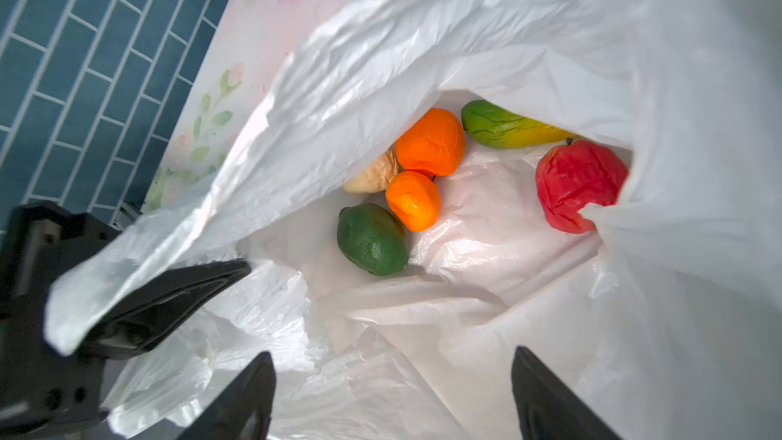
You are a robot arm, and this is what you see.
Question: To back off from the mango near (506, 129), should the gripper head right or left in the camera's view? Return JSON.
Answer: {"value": "left"}

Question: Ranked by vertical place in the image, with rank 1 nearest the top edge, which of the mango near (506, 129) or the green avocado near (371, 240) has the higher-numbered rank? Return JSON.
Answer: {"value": "the green avocado"}

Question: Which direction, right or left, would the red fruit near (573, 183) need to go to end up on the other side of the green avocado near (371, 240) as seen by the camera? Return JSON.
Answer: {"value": "left"}

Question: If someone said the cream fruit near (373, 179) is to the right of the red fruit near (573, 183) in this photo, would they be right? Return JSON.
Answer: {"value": "no"}

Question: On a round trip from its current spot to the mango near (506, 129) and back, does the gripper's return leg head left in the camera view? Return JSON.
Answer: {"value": "yes"}

